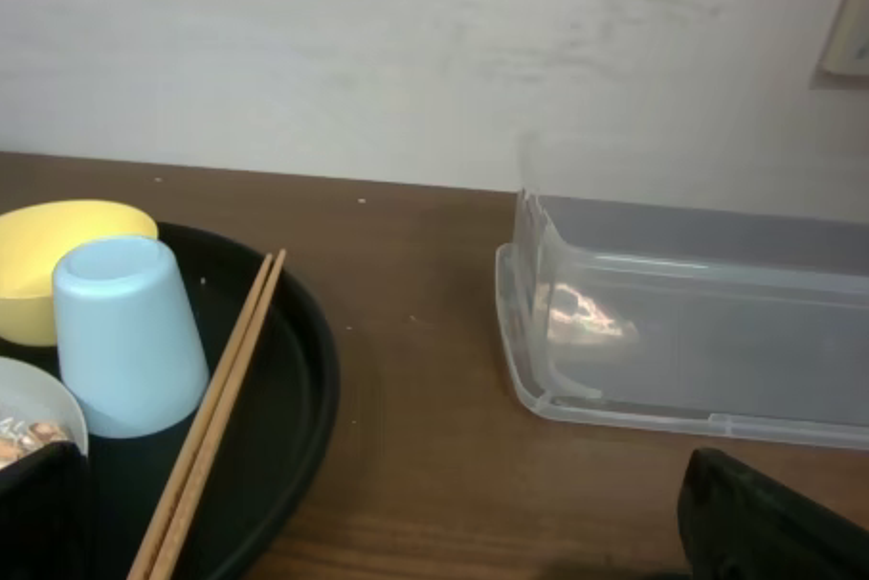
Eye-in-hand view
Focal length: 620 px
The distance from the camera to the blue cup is 12 inches.
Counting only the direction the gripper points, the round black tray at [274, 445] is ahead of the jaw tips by 7 inches.
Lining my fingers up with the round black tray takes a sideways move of 2 inches left.
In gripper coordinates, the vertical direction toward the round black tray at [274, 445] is down.
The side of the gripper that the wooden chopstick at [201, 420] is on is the left.
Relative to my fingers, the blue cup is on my left.
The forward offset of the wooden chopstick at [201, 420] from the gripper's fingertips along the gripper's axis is 7 inches.
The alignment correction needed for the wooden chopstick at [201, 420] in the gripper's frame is 4 inches left and 5 inches down.
